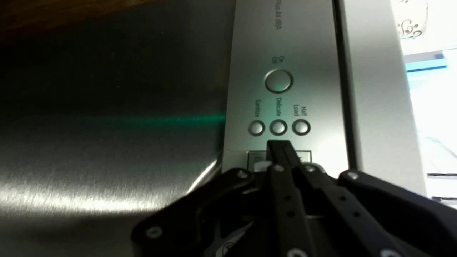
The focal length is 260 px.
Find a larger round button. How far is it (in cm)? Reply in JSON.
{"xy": [278, 80], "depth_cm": 21.5}
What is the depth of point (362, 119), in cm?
19.7
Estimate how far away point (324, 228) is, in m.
0.09
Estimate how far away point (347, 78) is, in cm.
21.3
